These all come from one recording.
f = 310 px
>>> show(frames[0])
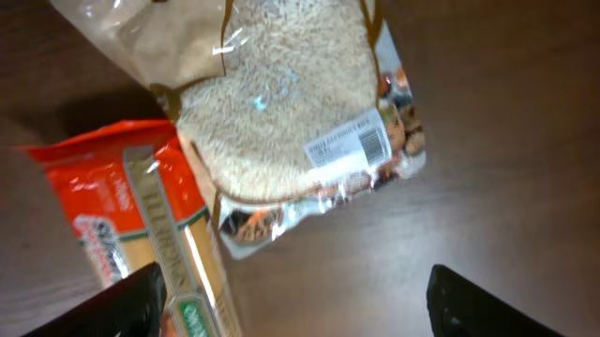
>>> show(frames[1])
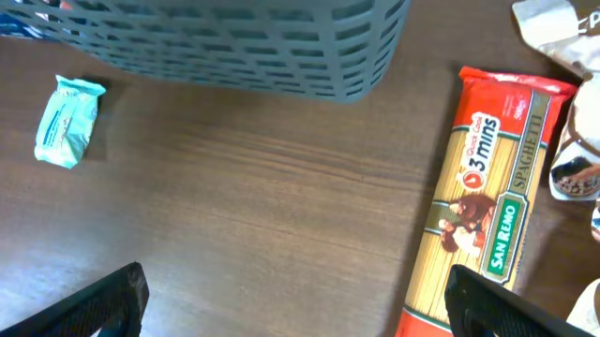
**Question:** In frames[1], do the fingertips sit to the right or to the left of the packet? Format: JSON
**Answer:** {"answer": "right"}

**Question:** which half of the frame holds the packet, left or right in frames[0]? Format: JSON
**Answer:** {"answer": "left"}

